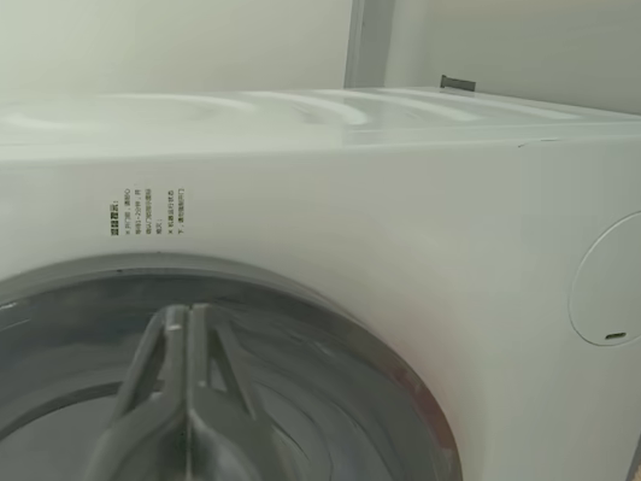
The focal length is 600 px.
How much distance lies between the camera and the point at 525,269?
475 millimetres

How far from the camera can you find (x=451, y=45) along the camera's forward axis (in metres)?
0.911

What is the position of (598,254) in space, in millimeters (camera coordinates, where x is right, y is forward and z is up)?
(206, 491, -13)

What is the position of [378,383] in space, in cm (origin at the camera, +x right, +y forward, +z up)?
(4.0, 42.1, -10.0)

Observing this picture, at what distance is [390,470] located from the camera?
44.0 centimetres

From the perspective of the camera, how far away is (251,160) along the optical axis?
0.386m

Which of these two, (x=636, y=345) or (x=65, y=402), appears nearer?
(x=65, y=402)

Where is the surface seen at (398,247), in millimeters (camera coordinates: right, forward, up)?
(52, 435, -6)

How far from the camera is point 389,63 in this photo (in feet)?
3.523

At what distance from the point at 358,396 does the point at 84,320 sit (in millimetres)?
196

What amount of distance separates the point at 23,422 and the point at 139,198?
0.586ft

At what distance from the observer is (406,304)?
44.9 centimetres

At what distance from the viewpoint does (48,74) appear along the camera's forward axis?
34.10 inches

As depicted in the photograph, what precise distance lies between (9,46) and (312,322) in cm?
71.2

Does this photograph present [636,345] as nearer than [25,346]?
No

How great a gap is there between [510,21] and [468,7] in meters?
0.101

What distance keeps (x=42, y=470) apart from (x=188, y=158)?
0.260 meters

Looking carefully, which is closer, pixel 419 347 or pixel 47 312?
pixel 47 312

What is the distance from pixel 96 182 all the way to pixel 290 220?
128mm

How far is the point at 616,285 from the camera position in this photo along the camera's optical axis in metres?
0.504

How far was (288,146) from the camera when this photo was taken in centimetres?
40.1
